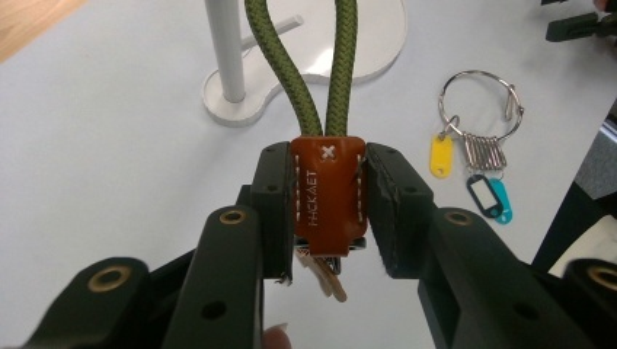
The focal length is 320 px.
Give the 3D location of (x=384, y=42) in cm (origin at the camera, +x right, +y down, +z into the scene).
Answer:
(8.1, -14.0, 33.3)

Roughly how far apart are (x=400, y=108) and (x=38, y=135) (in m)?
0.337

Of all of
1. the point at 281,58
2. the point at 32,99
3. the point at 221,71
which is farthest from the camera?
the point at 32,99

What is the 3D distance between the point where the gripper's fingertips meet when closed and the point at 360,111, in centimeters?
23.0

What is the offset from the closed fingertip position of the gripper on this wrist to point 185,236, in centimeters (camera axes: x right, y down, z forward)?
(-11.0, 5.7, 16.1)

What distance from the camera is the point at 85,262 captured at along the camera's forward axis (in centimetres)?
25.2

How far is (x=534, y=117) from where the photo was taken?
1.183 feet

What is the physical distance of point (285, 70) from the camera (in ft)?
0.338

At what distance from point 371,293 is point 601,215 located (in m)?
0.387

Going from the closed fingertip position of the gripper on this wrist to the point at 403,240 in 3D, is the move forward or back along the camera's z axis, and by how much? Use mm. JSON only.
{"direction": "back", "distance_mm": 31}

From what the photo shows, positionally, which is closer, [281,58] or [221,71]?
[281,58]

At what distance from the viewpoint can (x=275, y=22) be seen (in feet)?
1.064

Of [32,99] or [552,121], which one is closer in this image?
[32,99]

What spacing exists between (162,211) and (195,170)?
0.045m

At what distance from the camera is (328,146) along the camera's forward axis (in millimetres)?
92

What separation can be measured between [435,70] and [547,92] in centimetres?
14.5

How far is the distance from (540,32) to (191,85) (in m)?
0.424

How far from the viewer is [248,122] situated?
29.8 centimetres

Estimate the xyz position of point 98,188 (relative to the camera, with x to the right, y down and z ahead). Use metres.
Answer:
(-0.178, 0.011, 0.266)

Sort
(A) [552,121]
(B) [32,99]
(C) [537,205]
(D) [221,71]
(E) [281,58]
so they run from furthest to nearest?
1. (A) [552,121]
2. (C) [537,205]
3. (B) [32,99]
4. (D) [221,71]
5. (E) [281,58]

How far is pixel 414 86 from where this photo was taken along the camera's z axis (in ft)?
1.124

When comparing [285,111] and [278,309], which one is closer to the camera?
[278,309]

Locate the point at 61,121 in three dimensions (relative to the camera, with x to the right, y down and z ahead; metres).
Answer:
(-0.216, -0.047, 0.274)

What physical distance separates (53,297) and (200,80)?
21.6cm

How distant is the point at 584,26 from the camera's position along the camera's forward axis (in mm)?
329

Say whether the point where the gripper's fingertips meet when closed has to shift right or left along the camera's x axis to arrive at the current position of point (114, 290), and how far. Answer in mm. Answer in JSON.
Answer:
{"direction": "left", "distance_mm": 38}

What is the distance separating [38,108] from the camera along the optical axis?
27.3 centimetres
